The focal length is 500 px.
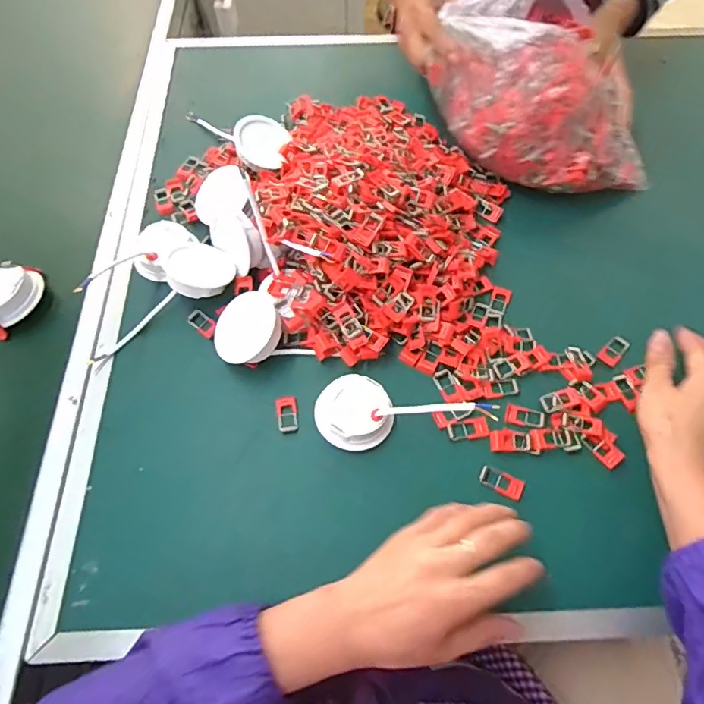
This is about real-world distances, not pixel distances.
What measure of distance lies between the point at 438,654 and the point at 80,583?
11.44 inches

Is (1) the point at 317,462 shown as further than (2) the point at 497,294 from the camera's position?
No

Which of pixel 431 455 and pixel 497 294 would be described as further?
pixel 497 294

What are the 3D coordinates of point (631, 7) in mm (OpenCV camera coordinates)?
(342, -420, 608)

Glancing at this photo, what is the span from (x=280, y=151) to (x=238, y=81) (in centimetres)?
19.5

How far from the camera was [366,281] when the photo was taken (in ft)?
1.62

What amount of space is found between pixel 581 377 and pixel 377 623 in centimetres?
30.1

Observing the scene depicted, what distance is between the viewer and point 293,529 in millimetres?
450

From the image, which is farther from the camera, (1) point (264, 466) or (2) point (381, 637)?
(1) point (264, 466)

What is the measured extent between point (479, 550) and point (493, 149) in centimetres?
42.4

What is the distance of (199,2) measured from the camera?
963 mm

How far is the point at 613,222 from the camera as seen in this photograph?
91.7 cm

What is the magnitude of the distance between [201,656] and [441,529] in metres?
0.18

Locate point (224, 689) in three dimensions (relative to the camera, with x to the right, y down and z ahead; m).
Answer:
(-0.078, 0.206, 0.303)

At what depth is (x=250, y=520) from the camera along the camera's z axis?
0.45m

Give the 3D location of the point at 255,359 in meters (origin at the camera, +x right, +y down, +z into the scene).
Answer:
(-0.091, 0.008, 0.469)

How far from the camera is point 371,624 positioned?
327 mm

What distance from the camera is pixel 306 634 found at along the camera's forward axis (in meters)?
0.33

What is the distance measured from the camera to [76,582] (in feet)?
1.34

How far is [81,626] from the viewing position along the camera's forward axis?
0.40 m

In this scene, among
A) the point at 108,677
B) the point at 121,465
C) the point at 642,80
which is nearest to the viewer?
the point at 108,677

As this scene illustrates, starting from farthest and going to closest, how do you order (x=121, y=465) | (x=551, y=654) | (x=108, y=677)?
(x=551, y=654) > (x=121, y=465) > (x=108, y=677)

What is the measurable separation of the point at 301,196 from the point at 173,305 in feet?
0.58
